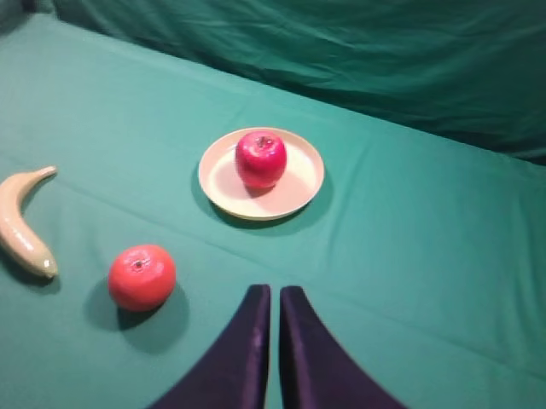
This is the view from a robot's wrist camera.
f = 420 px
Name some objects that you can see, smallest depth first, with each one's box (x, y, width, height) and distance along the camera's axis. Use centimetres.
1. red apple: [107, 245, 69, 67]; 46.7 cm
2. yellow banana: [0, 166, 58, 112]; 52.3 cm
3. red apple: [235, 130, 52, 59]; 57.6 cm
4. pink plate: [199, 127, 125, 94]; 63.8 cm

